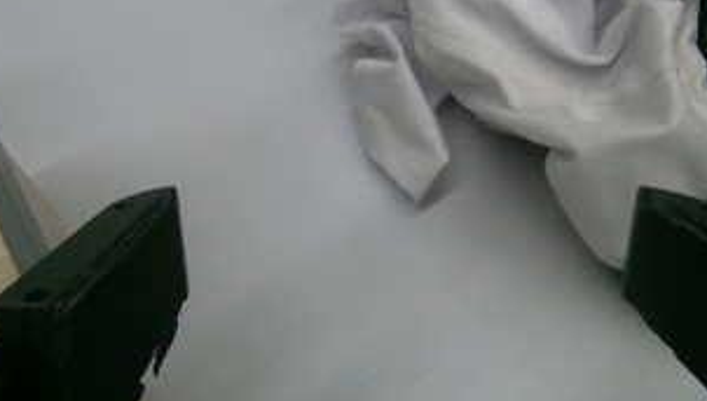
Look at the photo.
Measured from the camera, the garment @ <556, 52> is 185 millimetres away.
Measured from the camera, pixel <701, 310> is 76 millimetres away.
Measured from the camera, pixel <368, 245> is 214 millimetres away.
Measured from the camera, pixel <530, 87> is 186 millimetres away.
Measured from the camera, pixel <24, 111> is 253 millimetres away.
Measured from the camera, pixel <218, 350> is 192 millimetres away.
